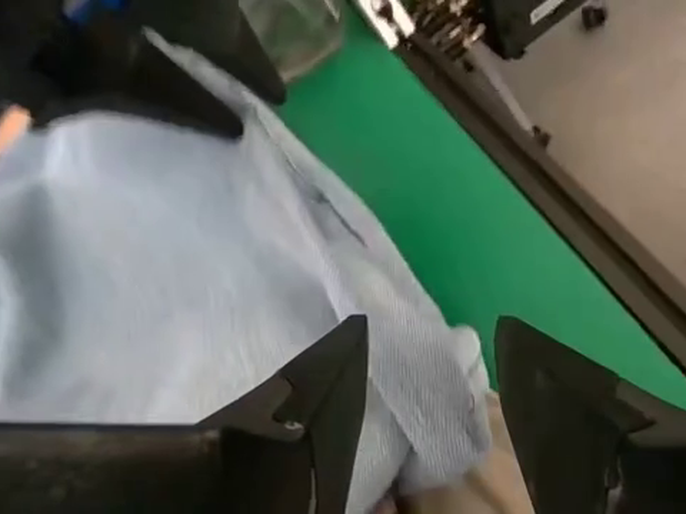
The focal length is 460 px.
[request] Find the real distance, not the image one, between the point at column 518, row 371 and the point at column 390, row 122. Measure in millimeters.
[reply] It comes to 193 millimeters.
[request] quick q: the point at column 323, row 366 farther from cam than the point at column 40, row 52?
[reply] No.
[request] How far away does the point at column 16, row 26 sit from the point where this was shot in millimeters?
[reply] About 167 millimeters from the camera.
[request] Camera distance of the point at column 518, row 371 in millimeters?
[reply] About 87 millimeters from the camera.
